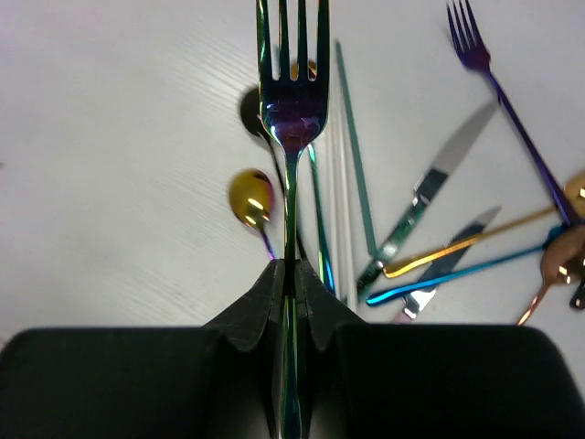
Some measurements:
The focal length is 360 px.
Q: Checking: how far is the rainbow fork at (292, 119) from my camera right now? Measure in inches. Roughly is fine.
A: 5 in
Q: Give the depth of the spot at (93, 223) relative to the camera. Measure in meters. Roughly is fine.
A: 0.32 m
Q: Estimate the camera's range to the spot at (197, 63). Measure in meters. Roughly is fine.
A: 0.32 m
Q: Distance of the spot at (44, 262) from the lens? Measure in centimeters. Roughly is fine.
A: 33 cm
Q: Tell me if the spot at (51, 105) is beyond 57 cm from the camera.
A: No
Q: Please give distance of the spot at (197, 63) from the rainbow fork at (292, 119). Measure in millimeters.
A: 240 mm
